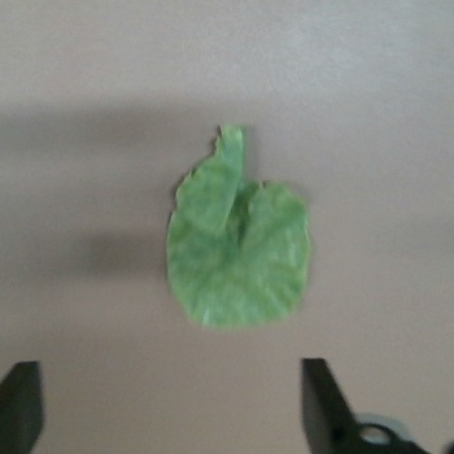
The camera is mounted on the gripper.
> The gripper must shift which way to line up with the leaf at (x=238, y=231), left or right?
right
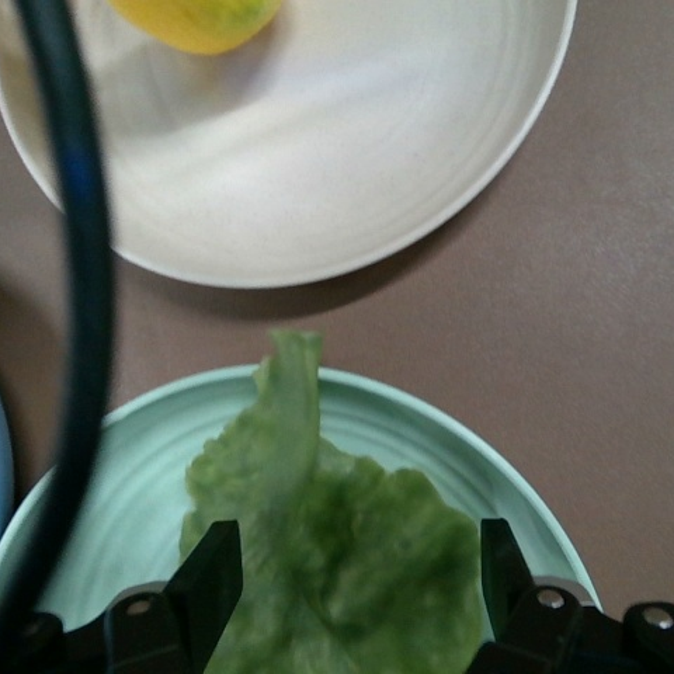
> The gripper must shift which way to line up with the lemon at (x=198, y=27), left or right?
left
